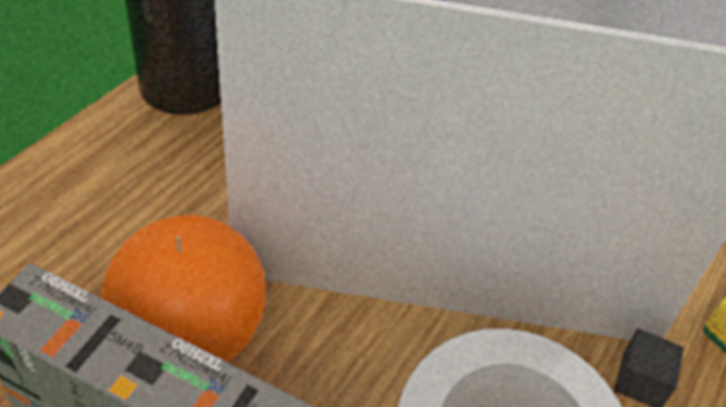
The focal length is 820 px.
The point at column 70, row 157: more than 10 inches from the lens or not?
Yes
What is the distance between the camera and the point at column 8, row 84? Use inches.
62.5 inches
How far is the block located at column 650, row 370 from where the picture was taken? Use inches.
17.8 inches
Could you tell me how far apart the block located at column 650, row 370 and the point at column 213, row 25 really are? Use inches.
13.3 inches
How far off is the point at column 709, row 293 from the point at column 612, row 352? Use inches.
3.4 inches
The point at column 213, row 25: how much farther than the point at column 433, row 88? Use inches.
6.5 inches
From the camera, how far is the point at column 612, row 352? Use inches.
19.2 inches
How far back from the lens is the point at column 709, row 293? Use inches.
20.5 inches
